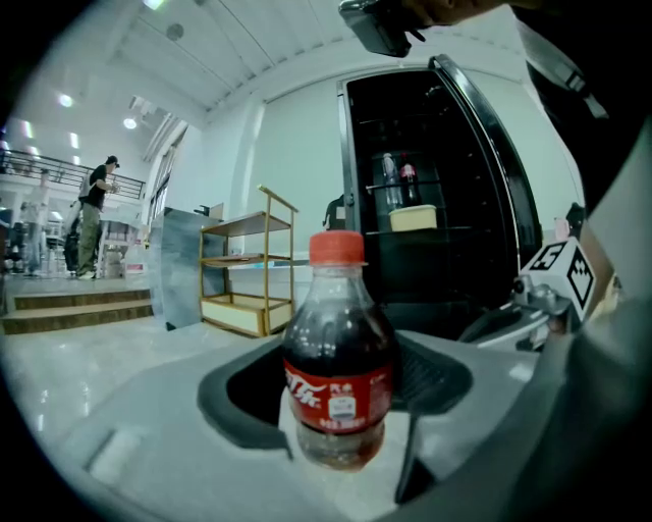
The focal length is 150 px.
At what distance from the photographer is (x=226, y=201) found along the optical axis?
117.7 cm

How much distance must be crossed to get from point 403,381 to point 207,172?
2231mm

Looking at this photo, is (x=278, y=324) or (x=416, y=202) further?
(x=278, y=324)

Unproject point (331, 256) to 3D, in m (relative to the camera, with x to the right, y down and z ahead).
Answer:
(0.000, -0.001, 0.074)

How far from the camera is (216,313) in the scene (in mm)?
781

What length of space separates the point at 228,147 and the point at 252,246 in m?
1.17

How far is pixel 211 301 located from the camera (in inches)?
31.64

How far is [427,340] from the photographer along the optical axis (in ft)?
0.22

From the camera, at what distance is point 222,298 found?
1.01 m

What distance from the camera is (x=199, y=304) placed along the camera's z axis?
0.86 meters

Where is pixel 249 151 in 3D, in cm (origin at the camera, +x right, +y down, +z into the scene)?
(-87.8, -114.2, 131.2)

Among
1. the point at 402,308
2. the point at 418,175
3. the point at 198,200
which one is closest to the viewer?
the point at 402,308

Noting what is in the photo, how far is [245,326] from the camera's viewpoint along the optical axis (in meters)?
0.69

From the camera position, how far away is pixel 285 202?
0.86 m

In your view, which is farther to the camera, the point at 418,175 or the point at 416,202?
the point at 418,175

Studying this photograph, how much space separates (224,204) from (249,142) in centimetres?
77.8

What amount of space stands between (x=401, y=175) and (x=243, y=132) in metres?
1.73

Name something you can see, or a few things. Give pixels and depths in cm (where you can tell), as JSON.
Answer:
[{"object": "small soda bottle", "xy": [338, 358], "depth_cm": 6.2}, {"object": "wooden shelf rack", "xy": [250, 276], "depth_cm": 105.1}, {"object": "person", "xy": [95, 215]}]
